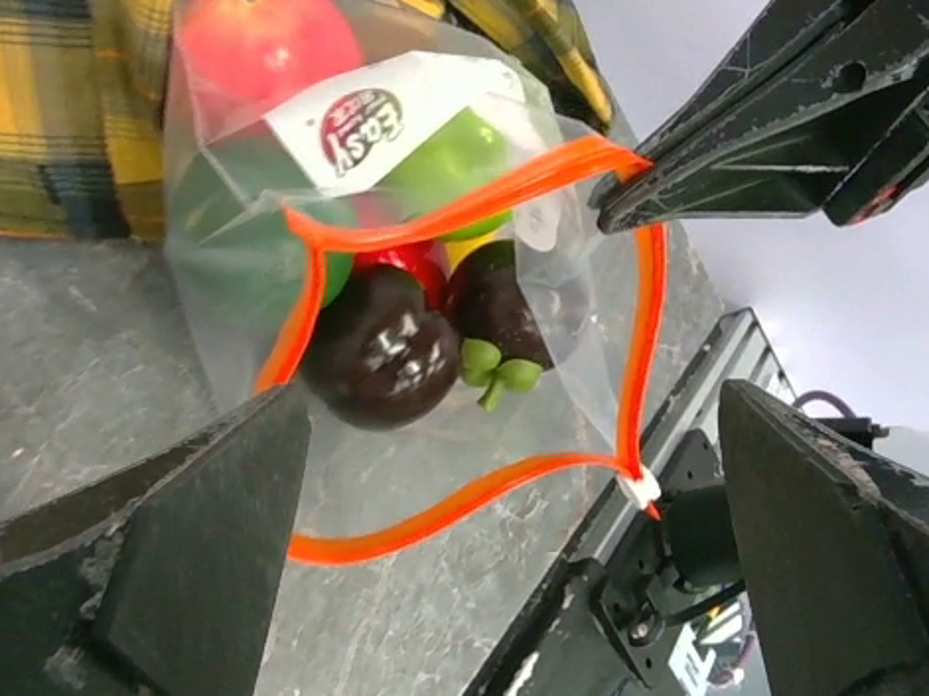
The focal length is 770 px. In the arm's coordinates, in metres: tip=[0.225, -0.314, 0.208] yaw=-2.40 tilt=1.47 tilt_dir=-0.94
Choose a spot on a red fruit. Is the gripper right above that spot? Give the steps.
Red fruit: pixel (263, 34)
Going straight down, the gripper lands at: (102, 558)
Error right in the image: about -0.021 m, ignoring height (the point only appears right of the landing spot because of the viewpoint)
Error up in the image: about 0.180 m
Image right, in the arm's axes = (cos(yaw), sin(yaw)) = (cos(-2.40), sin(-2.40)) = (-0.737, -0.675)
Image up, in the arm's axes = (-sin(yaw), cos(yaw)) = (0.675, -0.737)
Move = error right * image right + error up * image up = -0.021 * (-0.737, -0.675) + 0.180 * (0.675, -0.737) = (0.137, -0.118) m
Goal = tip + move = (0.225, -0.314) + (0.137, -0.118) = (0.362, -0.432) m
Length of the move = sqrt(0.137^2 + (-0.118)^2) = 0.181 m
Lined up (within 0.02 m)? 0.181 >= 0.02, so no
